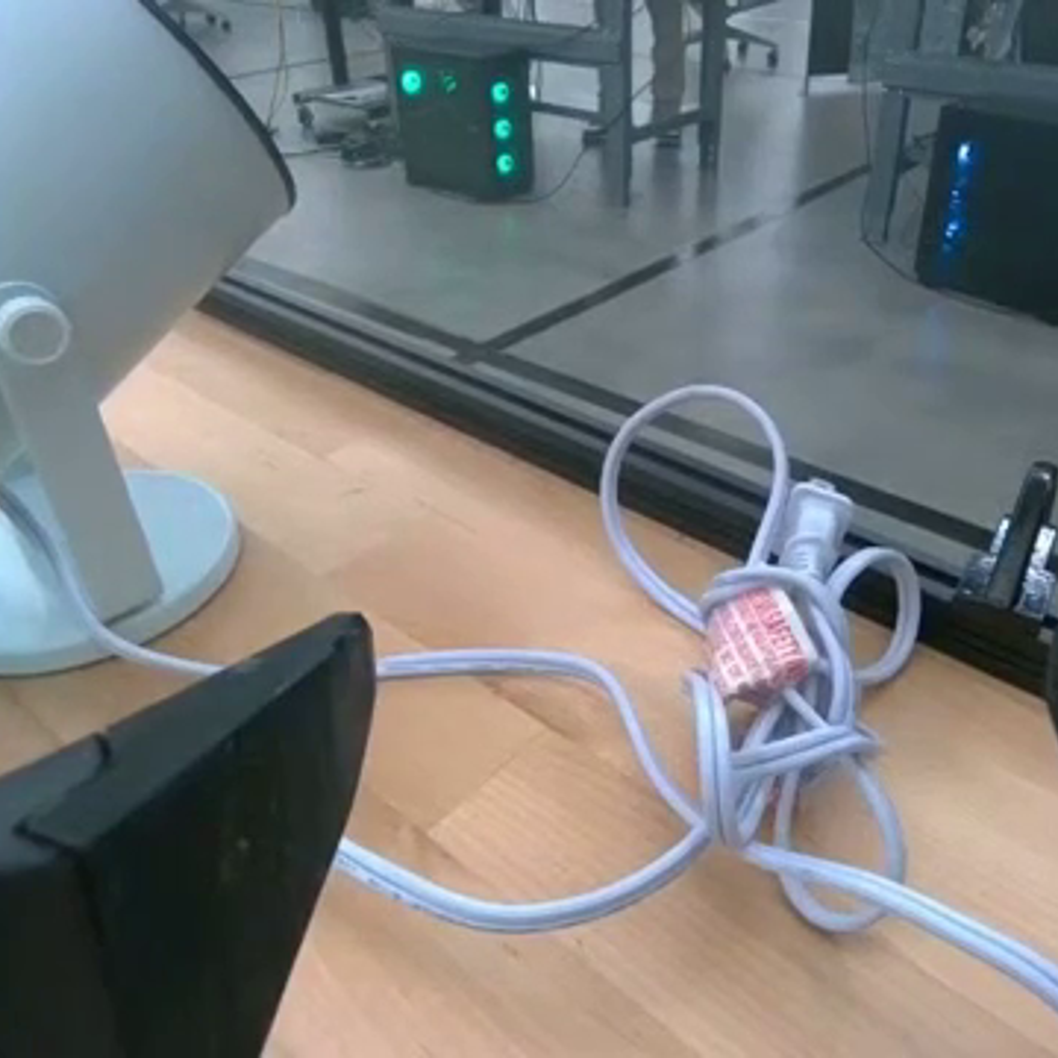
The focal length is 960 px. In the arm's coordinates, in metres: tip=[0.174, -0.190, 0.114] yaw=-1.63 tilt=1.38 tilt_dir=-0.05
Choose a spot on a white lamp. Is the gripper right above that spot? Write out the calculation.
White lamp: at (10, 177)
Going straight down, the gripper lands: below the picture
Offset right in the picture ~ -0.165 m
Offset up in the picture ~ 0.165 m
Picture right, in the arm's axes = (cos(yaw), sin(yaw)) = (cos(-1.63), sin(-1.63)) = (-0.059, -0.998)
Picture up, in the arm's axes = (-sin(yaw), cos(yaw)) = (0.998, -0.059)
Move = offset right * picture right + offset up * picture up = -0.165 * (-0.059, -0.998) + 0.165 * (0.998, -0.059) = (0.174, 0.155) m
New position = tip + move = (0.174, -0.190) + (0.174, 0.155) = (0.348, -0.035) m
Length of the move = sqrt(0.174**2 + 0.155**2) = 0.233 m
Lined up (within 0.02 m)? 0.233 >= 0.02, so no
